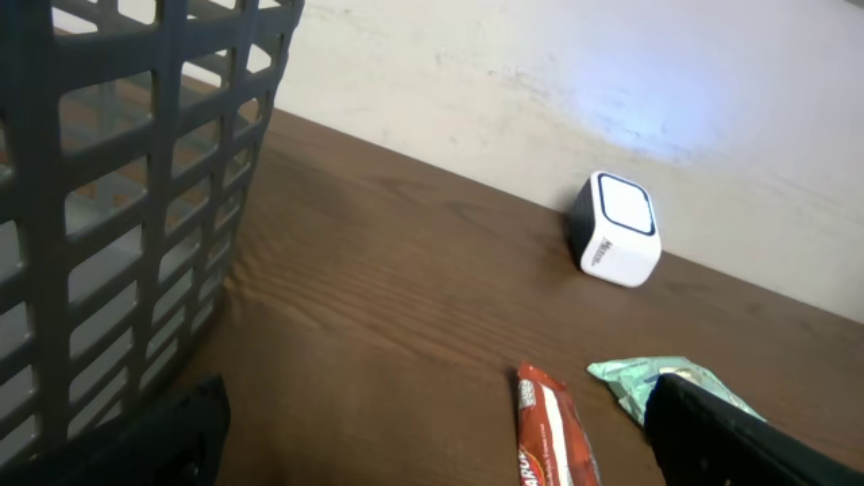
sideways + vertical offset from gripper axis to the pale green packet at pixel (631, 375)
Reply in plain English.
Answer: Move the gripper 16.1 centimeters to the right and 18.4 centimeters down.
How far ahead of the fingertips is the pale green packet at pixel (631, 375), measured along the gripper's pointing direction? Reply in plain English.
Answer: It's 20.4 centimeters.
